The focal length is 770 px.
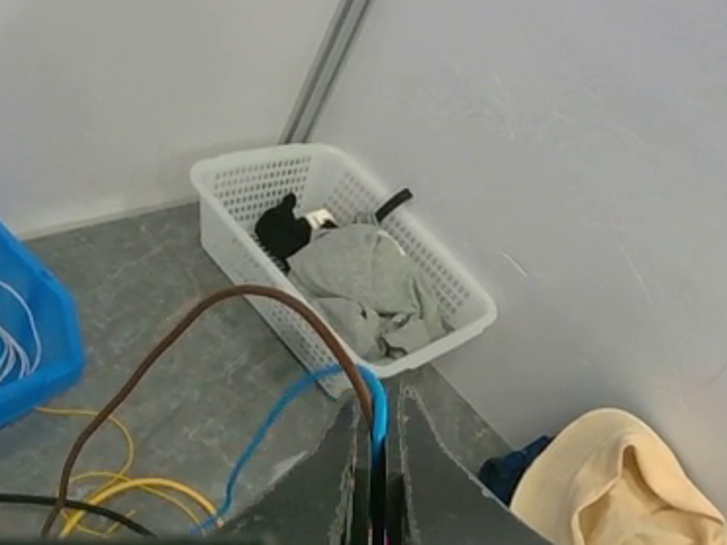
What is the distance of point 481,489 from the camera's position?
8.9 cm

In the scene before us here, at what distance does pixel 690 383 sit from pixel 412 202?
1.348 feet

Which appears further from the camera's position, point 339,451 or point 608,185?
point 608,185

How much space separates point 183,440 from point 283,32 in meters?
0.50

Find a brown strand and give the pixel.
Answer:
(251,291)

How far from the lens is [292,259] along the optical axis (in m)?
0.94

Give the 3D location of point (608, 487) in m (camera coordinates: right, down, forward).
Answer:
(0.242, 0.212, 0.742)

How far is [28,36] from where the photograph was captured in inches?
28.10

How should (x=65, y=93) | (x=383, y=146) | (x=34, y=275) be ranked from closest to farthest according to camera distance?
(x=34, y=275), (x=65, y=93), (x=383, y=146)

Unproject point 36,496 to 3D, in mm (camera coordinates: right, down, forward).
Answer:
(-275, 189, 643)

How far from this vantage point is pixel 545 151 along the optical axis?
0.87m

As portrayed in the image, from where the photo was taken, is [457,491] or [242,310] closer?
[457,491]

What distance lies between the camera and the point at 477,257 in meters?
0.97

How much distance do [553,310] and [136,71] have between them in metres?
0.54

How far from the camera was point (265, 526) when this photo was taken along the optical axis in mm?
79

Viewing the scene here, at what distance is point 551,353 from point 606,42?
36.4 centimetres

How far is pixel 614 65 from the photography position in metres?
0.80

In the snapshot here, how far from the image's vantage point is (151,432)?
745mm
